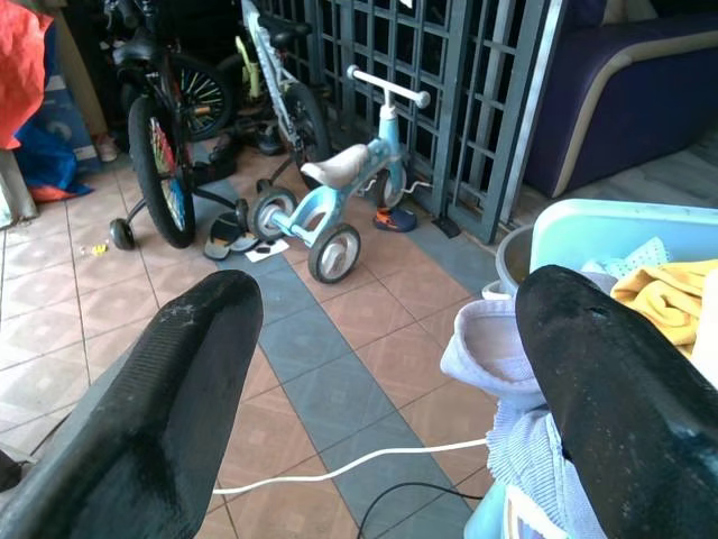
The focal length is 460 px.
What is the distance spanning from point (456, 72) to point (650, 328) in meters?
1.304

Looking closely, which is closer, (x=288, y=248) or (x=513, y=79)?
(x=513, y=79)

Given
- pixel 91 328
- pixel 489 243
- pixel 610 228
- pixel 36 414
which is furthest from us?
pixel 489 243

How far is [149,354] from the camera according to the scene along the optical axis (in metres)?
0.065

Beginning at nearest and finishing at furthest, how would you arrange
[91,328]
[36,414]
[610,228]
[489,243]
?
1. [610,228]
2. [36,414]
3. [91,328]
4. [489,243]

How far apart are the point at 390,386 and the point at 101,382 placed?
3.364ft

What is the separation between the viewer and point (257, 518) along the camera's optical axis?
2.785 ft

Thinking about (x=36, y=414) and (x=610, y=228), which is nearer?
(x=610, y=228)

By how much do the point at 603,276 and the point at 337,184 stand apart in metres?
0.989

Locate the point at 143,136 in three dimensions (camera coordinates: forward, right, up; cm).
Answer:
(116.6, -56.6, 33.1)

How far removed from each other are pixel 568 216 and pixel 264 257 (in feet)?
3.541

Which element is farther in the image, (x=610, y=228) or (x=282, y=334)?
(x=282, y=334)

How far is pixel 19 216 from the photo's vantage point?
1.571m

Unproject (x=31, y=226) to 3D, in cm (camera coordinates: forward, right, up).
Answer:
(154.9, -113.1, 13.6)

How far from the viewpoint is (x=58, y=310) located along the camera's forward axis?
4.121ft

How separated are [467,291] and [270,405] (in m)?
0.602

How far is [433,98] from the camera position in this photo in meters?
1.401

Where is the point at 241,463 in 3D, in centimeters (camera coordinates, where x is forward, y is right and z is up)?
(92.4, -24.9, -39.7)

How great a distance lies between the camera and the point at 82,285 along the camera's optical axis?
132.6cm

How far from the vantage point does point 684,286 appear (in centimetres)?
26.5

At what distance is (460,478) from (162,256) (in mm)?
1060

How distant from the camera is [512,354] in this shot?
291 millimetres

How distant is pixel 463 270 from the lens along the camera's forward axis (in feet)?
4.372
